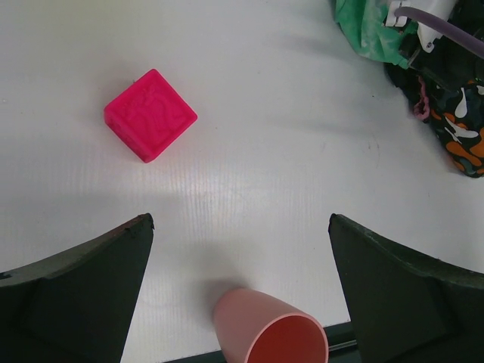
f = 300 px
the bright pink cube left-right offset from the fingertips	Left 7cm.
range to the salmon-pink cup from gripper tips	11cm.
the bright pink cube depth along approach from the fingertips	11cm.
